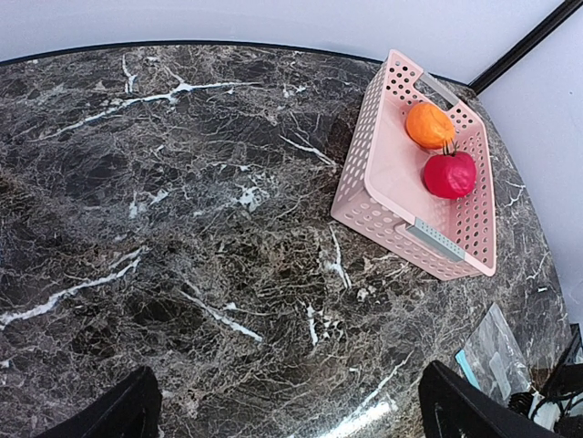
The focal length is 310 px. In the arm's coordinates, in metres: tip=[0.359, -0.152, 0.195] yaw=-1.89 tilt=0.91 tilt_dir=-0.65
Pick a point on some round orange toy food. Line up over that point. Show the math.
Round orange toy food: at (429, 125)
Spot straight below the gripper: (208, 364)
Offset right in the picture ≈ 0.280 m
Offset up in the picture ≈ 0.310 m
Picture right, in the arm's axes = (cos(yaw), sin(yaw)) = (cos(-1.89), sin(-1.89)) = (-0.314, -0.949)
Picture up, in the arm's axes = (-sin(yaw), cos(yaw)) = (0.949, -0.314)
Move = offset right × picture right + offset up × picture up = 0.280 × (-0.314, -0.949) + 0.310 × (0.949, -0.314) = (0.206, -0.363) m
Goal = tip + move = (0.359, -0.152) + (0.206, -0.363) = (0.565, -0.515) m
Distance to move = √(0.206² + (-0.363)²) = 0.417 m
Lined up already (within 0.02 m)? 0.417 ≥ 0.02, so no
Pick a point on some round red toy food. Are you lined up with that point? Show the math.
Round red toy food: at (449, 174)
Spot straight below the gripper: (208, 364)
Offset right in the picture ≈ 0.286 m
Offset up in the picture ≈ 0.222 m
Picture right, in the arm's axes = (cos(yaw), sin(yaw)) = (cos(-1.89), sin(-1.89)) = (-0.314, -0.949)
Picture up, in the arm's axes = (-sin(yaw), cos(yaw)) = (0.949, -0.314)
Move = offset right × picture right + offset up × picture up = 0.286 × (-0.314, -0.949) + 0.222 × (0.949, -0.314) = (0.121, -0.341) m
Goal = tip + move = (0.359, -0.152) + (0.121, -0.341) = (0.480, -0.493) m
Distance to move = √(0.121² + (-0.341)²) = 0.362 m
Lined up (within 0.02 m)? 0.362 ≥ 0.02, so no
